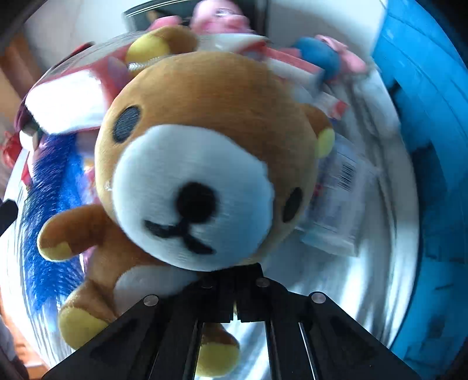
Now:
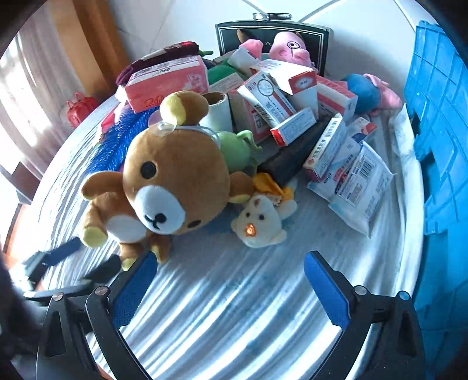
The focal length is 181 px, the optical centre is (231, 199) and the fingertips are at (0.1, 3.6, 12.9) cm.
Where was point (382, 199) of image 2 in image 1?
[367, 207]
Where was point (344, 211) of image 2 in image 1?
[322, 238]
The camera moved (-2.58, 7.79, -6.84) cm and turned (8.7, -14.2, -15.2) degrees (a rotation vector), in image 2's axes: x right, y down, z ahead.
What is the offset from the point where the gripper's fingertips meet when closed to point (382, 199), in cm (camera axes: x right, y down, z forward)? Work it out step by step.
Same point in image 1: (367, 207)
Lens distortion: too large to triangulate
Depth ≈ 18.8 cm
Right of the camera ≈ 21.2 cm
Down from the camera ≈ 0.0 cm
From the fingertips = (right, down, depth) - fingertips = (21.2, 0.0, 18.8) - (0.1, 3.6, 12.9) = (21.1, -3.6, 5.9) cm
Between the fingers? no
